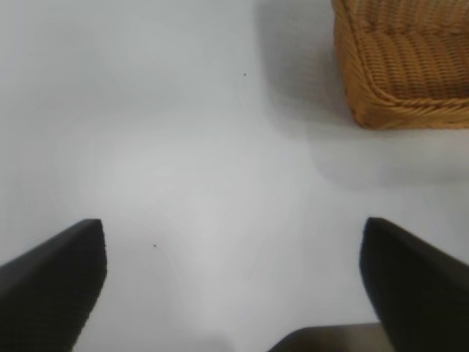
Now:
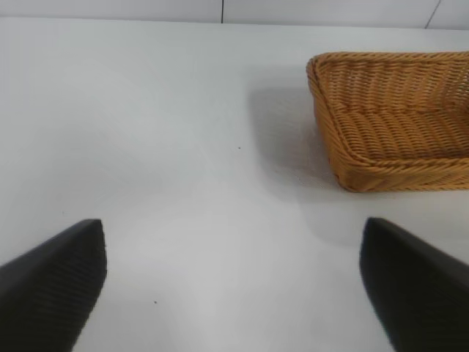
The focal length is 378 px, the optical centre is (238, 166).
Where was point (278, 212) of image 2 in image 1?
[286, 150]
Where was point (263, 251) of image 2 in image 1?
[268, 193]
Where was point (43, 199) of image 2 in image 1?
[27, 130]
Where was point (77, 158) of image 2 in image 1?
[61, 82]
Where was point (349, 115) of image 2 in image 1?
[373, 36]
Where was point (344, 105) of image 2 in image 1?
[368, 24]
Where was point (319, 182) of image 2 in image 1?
[333, 116]
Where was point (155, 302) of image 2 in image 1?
[154, 245]
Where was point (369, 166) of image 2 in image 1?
[394, 105]
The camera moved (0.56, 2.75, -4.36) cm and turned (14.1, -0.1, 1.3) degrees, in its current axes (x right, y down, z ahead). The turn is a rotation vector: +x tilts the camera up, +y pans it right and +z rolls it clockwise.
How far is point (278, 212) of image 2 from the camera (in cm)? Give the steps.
Match in image 1: (286, 150)
Lens distortion: small
Corrected for the turn = (286, 150) rotated by (-14.1, 0.1, -1.3) degrees = (288, 243)
Disparity in y = 243 - 212 = 31 px
Pixels from centre = 243 - 166 = 77 px
Depth = (focal length * move down - pixels from centre * move ahead) / disparity = (378 * 2.75 - 77 * (-4.36)) / 31 = (1039.5 - (-335.72)) / 31 = 1375.22 / 31 = 44.4 cm
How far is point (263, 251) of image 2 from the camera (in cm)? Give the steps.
Match in image 1: (268, 193)
Lens distortion: small
Corrected for the turn = (268, 193) rotated by (-14.1, 0.1, -1.3) degrees = (272, 289)
Disparity in y = 289 - 251 = 38 px
Pixels from centre = 289 - 166 = 123 px
Depth = (focal length * move down - pixels from centre * move ahead) / disparity = (378 * 2.75 - 123 * (-4.36)) / 38 = (1039.5 - (-536.28)) / 38 = 1575.78 / 38 = 41.5 cm
